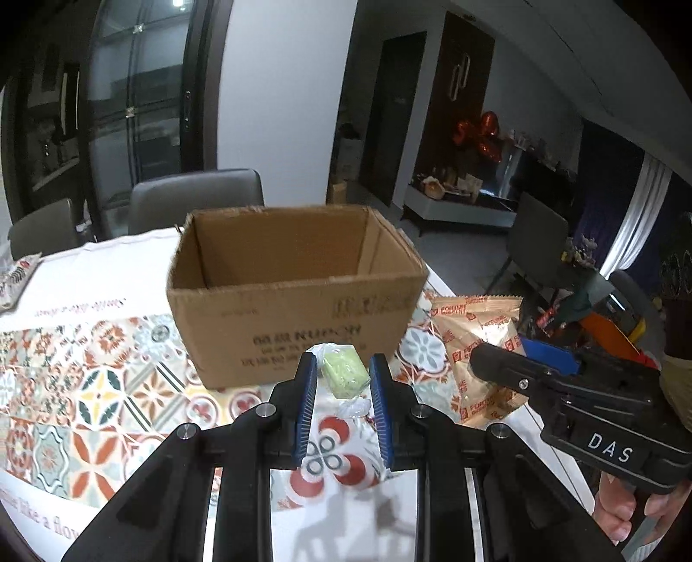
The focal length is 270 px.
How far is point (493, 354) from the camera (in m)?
0.122
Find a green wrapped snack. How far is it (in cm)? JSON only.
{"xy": [346, 374], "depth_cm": 11.7}
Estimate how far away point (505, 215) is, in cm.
249.6
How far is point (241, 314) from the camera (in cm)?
19.9
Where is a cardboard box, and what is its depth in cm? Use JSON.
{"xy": [294, 298], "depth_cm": 20.4}
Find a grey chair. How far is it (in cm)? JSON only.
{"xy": [195, 199], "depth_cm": 55.4}
